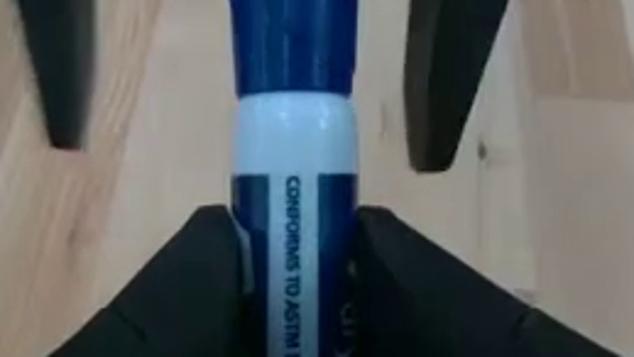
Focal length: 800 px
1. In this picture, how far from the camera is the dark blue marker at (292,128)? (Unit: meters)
0.097 m
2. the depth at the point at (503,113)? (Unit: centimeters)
28.1 cm
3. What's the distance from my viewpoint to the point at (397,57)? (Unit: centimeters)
29.4 cm
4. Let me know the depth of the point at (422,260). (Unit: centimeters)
9.1 cm
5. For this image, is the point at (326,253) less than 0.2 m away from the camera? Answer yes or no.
Yes
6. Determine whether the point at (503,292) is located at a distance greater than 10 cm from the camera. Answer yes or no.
No
